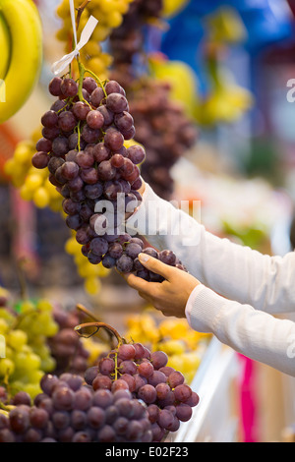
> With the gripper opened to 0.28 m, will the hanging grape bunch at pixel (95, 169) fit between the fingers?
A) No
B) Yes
B) Yes
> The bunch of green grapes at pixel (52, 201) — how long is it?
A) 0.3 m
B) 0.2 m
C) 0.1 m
A) 0.3 m
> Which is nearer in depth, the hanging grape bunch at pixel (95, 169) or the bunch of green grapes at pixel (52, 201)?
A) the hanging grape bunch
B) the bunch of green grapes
A) the hanging grape bunch
